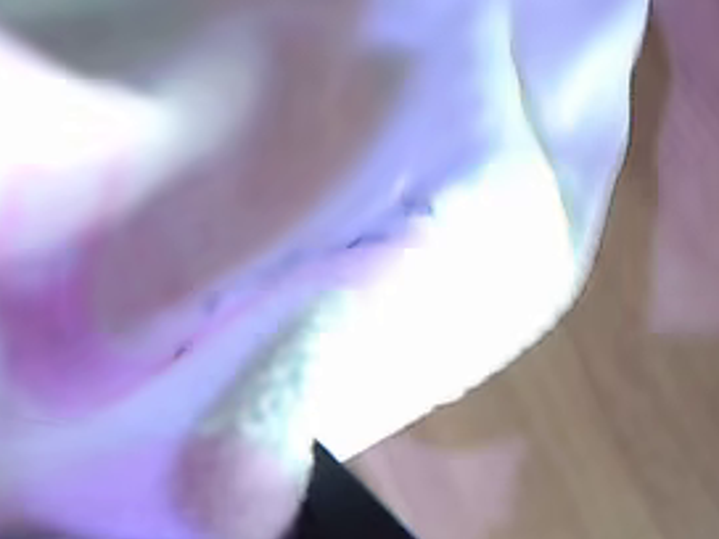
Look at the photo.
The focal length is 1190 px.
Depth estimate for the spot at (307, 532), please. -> ~106 millimeters.
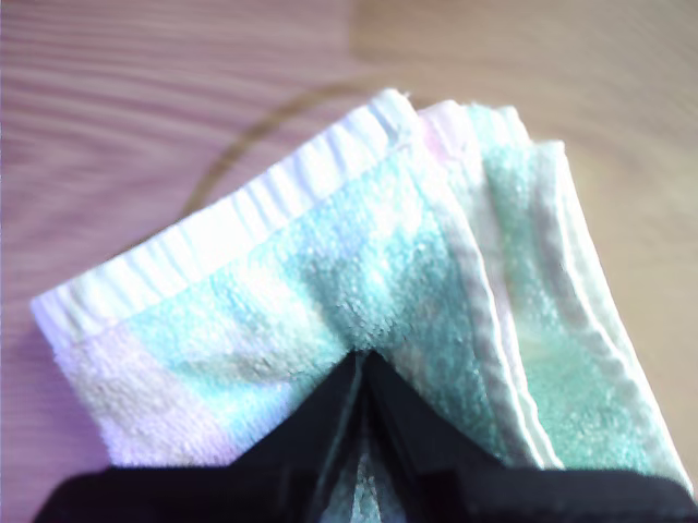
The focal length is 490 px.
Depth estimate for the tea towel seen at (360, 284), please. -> ~121 millimeters.
